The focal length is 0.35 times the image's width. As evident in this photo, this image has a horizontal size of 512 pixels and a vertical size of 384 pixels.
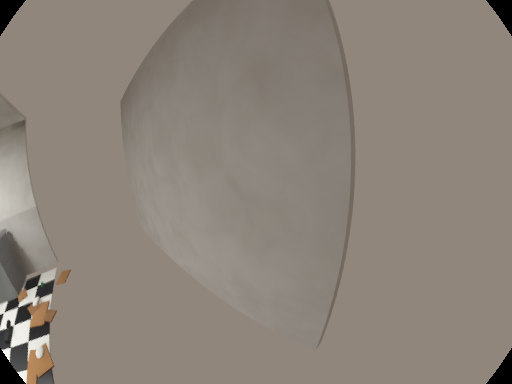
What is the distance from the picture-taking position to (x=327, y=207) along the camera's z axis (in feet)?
2.016

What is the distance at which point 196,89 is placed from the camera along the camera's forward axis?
90.1cm

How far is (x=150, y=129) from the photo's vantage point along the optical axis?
1.487 meters

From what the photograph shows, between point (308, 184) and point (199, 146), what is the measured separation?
26.94 inches

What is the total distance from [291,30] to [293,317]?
143.5cm

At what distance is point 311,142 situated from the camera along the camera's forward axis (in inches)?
23.19

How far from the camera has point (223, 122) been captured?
2.727 feet

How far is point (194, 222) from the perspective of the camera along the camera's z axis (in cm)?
130.2

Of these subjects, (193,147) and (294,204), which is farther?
(193,147)

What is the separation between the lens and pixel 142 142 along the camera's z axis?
1734 millimetres

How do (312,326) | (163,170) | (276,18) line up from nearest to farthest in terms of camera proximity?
(276,18)
(312,326)
(163,170)

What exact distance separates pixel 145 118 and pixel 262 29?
1.548 m

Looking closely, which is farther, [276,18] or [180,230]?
[180,230]

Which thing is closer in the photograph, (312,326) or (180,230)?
(312,326)

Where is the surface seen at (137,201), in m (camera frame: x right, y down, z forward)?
(-2.015, 0.162, 2.613)

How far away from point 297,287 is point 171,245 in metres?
1.629

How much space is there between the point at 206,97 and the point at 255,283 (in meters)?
1.125

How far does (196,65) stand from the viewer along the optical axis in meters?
0.851

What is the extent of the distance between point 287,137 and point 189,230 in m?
1.143

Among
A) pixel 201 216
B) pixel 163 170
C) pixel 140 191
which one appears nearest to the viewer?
pixel 201 216

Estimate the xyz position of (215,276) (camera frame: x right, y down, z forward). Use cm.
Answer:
(-33.5, 69.9, 135.8)

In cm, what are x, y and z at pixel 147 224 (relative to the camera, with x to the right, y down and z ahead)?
(-174.0, 52.1, 250.6)

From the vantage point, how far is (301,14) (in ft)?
1.405
